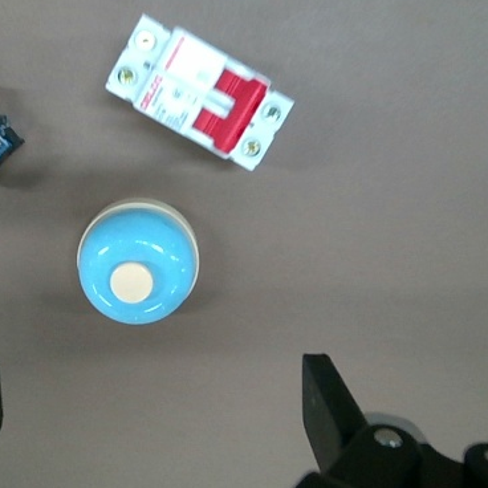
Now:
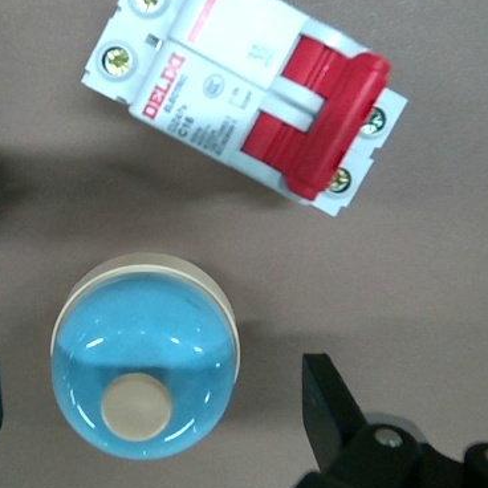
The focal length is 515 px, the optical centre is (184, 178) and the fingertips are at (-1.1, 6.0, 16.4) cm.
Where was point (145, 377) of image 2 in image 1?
[137, 265]
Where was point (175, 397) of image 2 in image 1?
[155, 279]
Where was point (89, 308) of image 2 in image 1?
[103, 227]
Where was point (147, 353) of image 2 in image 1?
[139, 253]
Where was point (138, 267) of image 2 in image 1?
[134, 204]
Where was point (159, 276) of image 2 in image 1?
[147, 210]
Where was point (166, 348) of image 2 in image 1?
[150, 250]
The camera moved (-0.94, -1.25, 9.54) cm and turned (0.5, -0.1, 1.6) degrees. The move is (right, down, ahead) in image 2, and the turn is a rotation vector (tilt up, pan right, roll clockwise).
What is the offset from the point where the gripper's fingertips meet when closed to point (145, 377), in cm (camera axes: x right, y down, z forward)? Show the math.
Match in image 1: (137, 265)
Lens distortion: small
With the camera's turn undone = (137, 265) rotated by (-0.5, 0.1, -1.6) degrees = (140, 271)
Shift in y = 271 - 377 = -106 px
Pixels from centre = 271 - 178 = 93 px
Depth = (focal length × move down - pixels from centre × move ahead) / shift = (515 × (-1.25) - 93 × 9.54) / (-106) = (-643.75 - 887.22) / (-106) = -1530.97 / (-106) = 14.4 cm
Right of the camera = (x - centre x) × depth / focal length = (145 - 184) × 14.4 / 515 = -1.1 cm
Down from the camera = (y - centre y) × depth / focal length = (377 - 178) × 14.4 / 515 = 5.6 cm
From the fingertips = (right, down, depth) - fingertips = (-1.1, 5.6, 14.4) - (-1.1, 6.0, 16.4) = (0.0, -0.4, -2.0) cm
Is that point where the fingertips would close? yes
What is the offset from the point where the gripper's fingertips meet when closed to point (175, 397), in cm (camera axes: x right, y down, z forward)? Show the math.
Match in image 1: (155, 279)
Lens distortion: small
With the camera's turn undone = (155, 279) rotated by (-0.5, 0.1, -1.6) degrees = (159, 284)
Shift in y = 284 - 397 = -113 px
Pixels from centre = 284 - 178 = 106 px
Depth = (focal length × move down - pixels from centre × move ahead) / shift = (515 × (-1.25) - 106 × 9.54) / (-113) = (-643.75 - 1011.24) / (-113) = -1654.99 / (-113) = 14.6 cm
Right of the camera = (x - centre x) × depth / focal length = (175 - 184) × 14.6 / 515 = -0.3 cm
Down from the camera = (y - centre y) × depth / focal length = (397 - 178) × 14.6 / 515 = 6.2 cm
From the fingertips = (right, down, depth) - fingertips = (-0.3, 6.2, 14.6) - (-1.1, 6.0, 16.4) = (0.8, 0.2, -1.8) cm
Is that point where the fingertips would close? yes
